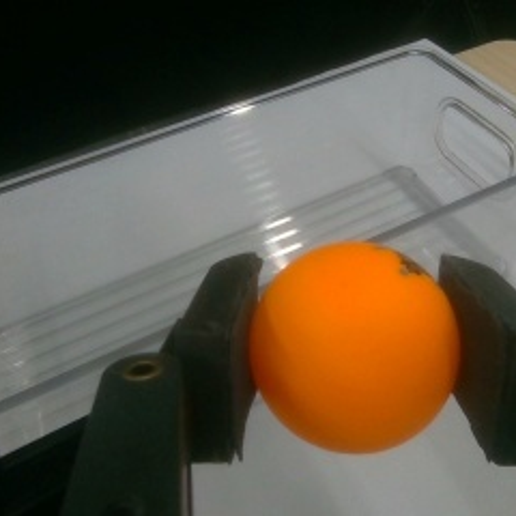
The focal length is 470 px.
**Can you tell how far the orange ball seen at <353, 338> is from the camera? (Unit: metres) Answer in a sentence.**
Relative to the camera, the orange ball seen at <353, 338> sits at a depth of 0.077 metres.

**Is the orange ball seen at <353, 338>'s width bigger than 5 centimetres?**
no

